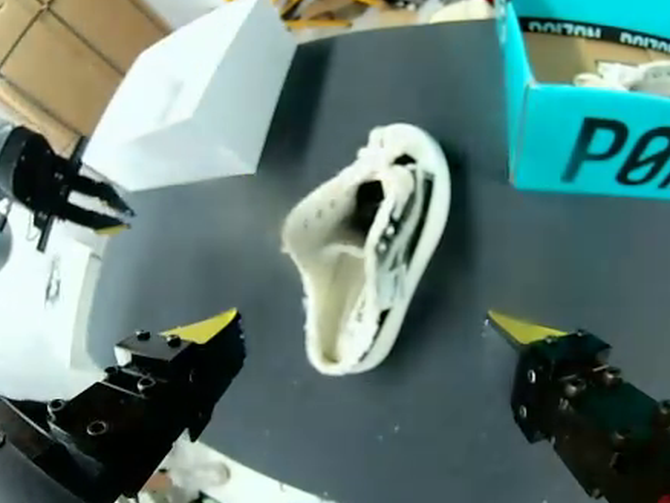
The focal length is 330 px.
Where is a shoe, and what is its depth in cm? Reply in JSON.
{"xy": [372, 234], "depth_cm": 24.0}
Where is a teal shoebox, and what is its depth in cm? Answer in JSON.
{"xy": [640, 133], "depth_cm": 18.3}
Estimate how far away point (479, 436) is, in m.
0.231
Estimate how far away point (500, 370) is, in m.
0.084
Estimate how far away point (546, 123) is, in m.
0.216
